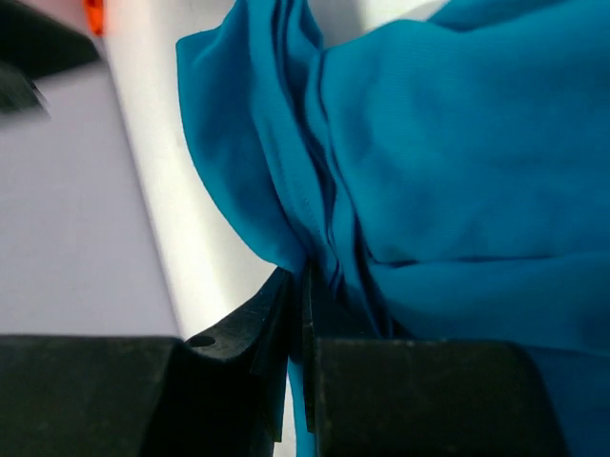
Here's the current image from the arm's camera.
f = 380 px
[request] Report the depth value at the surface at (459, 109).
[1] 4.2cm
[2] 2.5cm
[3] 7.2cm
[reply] 3
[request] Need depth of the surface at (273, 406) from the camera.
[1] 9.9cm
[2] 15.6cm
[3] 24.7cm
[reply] 1
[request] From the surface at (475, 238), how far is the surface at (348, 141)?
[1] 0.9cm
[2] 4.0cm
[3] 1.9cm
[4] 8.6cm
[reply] 2
